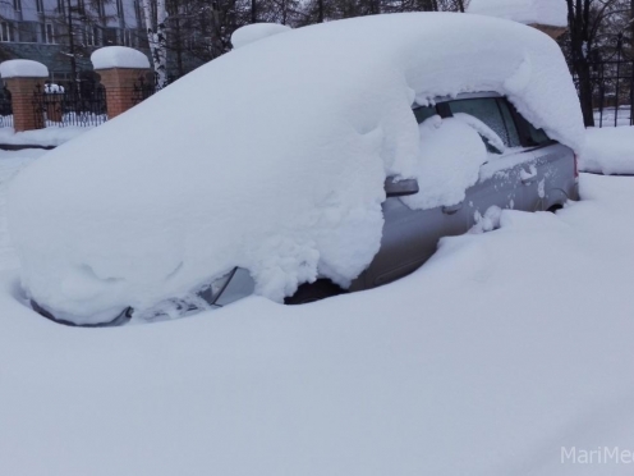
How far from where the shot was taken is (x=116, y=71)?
12.0 m

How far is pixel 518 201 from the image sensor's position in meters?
3.97

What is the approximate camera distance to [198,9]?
24.9 m

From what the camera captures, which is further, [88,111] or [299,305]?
[88,111]

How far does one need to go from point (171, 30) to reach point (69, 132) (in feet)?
45.7

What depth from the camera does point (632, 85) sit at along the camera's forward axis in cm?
888

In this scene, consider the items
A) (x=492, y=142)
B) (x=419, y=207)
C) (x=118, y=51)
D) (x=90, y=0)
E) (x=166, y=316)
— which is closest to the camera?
(x=166, y=316)

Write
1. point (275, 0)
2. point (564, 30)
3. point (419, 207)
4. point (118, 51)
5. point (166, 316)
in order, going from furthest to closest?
1. point (275, 0)
2. point (118, 51)
3. point (564, 30)
4. point (419, 207)
5. point (166, 316)

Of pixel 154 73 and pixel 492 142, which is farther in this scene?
pixel 154 73

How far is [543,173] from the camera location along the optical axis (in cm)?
428

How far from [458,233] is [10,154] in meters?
12.3

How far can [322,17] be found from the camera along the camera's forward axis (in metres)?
23.5

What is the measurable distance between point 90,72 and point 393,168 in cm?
3179

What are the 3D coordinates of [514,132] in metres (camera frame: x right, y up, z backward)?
(1.22, 0.65, -4.21)

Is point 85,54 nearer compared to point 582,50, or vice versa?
point 582,50

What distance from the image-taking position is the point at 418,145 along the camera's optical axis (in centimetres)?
321

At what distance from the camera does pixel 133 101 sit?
40.6ft

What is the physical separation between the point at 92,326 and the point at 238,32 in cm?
859

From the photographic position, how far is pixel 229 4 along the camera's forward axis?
23.1m

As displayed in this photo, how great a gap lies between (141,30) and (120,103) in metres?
21.3

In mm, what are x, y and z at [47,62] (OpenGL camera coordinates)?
(-16674, 10893, -40848)

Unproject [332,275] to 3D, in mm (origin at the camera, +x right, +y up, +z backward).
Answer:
(68, -163, -2909)

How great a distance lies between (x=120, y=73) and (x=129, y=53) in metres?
0.41
